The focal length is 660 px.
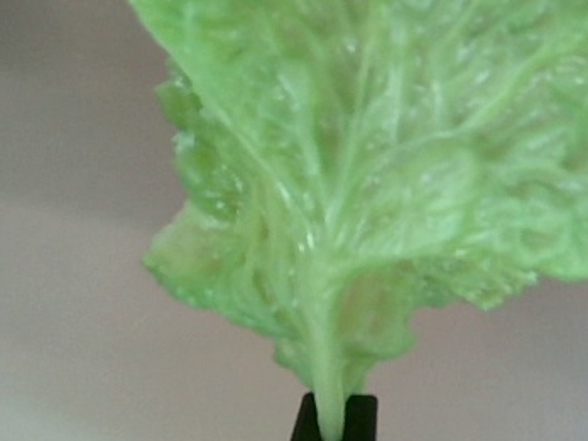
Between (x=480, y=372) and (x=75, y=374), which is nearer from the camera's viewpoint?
(x=480, y=372)

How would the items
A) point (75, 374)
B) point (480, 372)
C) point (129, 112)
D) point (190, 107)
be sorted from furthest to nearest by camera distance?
point (75, 374) → point (480, 372) → point (129, 112) → point (190, 107)

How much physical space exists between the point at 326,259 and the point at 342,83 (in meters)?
0.033

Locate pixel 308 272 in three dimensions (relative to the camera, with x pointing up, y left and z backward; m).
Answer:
(-0.010, -0.003, -0.125)

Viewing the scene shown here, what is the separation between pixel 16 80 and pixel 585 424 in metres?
0.236

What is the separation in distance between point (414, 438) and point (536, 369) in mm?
65

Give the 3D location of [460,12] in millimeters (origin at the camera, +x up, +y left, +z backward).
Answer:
(33, -27, -101)

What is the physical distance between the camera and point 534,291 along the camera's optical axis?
21.2 centimetres

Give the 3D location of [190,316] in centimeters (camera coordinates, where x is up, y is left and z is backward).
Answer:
(-3.7, 3.9, -26.1)

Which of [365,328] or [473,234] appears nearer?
[473,234]

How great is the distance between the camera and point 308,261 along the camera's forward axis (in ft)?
0.405

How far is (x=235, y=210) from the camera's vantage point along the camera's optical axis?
0.132 m

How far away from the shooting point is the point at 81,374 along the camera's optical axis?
0.300 metres

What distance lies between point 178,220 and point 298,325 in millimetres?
36

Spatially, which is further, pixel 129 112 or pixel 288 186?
pixel 129 112

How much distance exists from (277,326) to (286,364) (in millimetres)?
10

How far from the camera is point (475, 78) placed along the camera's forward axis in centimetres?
10.5

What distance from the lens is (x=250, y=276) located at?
131 millimetres

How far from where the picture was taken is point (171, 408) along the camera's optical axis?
30.0 cm

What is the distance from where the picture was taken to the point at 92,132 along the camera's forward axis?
0.718ft

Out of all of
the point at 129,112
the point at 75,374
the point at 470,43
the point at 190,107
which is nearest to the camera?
the point at 470,43

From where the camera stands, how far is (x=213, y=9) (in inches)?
4.22
